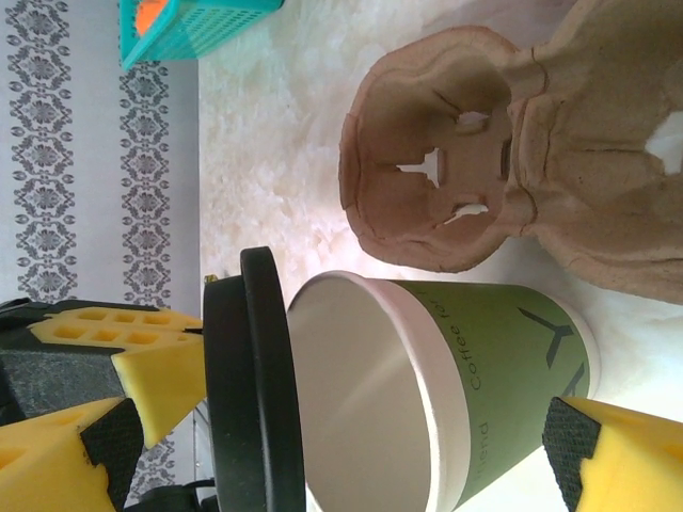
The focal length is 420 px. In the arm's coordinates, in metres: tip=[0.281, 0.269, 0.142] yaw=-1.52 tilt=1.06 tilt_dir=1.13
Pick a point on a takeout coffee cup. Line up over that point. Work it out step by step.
Takeout coffee cup: at (502, 373)
Where the gripper would land: (459, 389)
Offset right in the picture ≈ 0.000 m
Offset up in the picture ≈ 0.001 m
Picture right, in the arm's axes = (cos(yaw), sin(yaw)) = (cos(-1.52), sin(-1.52)) = (0.051, -0.999)
Picture up, in the arm's axes = (-sin(yaw), cos(yaw)) = (0.999, 0.051)
Move = offset right × picture right + offset up × picture up = 0.000 × (0.051, -0.999) + 0.001 × (0.999, 0.051) = (0.001, 0.000) m
Goal = tip + move = (0.281, 0.269) + (0.001, 0.000) = (0.282, 0.269) m
Distance to move = √(0.001² + 0.000²) = 0.001 m
Lined up to begin with (within 0.02 m)? 0.001 < 0.02, so yes
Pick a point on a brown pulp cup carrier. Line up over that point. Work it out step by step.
Brown pulp cup carrier: at (480, 160)
Where the gripper would land: (459, 389)
Offset right in the picture ≈ -0.064 m, ignoring height (the point only appears right of the landing spot because of the viewpoint)
Offset up in the picture ≈ 0.083 m
Picture right, in the arm's axes = (cos(yaw), sin(yaw)) = (cos(-1.52), sin(-1.52)) = (0.051, -0.999)
Picture up, in the arm's axes = (-sin(yaw), cos(yaw)) = (0.999, 0.051)
Move = offset right × picture right + offset up × picture up = -0.064 × (0.051, -0.999) + 0.083 × (0.999, 0.051) = (0.080, 0.068) m
Goal = tip + move = (0.281, 0.269) + (0.080, 0.068) = (0.361, 0.337) m
Distance to move = √(0.080² + 0.068²) = 0.105 m
Lined up to begin with (within 0.02 m)? 0.105 ≥ 0.02, so no
